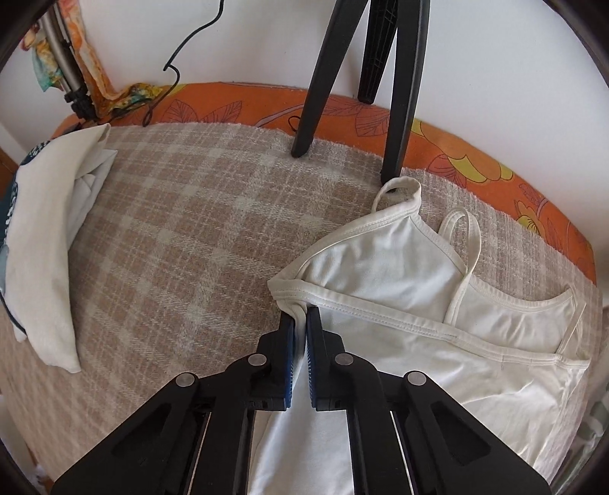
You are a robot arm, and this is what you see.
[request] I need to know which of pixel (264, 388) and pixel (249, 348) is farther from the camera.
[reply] pixel (249, 348)
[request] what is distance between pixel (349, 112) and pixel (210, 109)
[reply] 13.5 centimeters
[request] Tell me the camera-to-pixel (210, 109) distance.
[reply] 18.7 centimeters
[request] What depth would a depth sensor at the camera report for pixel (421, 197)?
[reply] 14.9 centimeters
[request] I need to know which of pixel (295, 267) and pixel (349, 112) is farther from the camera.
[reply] pixel (349, 112)
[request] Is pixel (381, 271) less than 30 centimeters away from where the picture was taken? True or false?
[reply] true
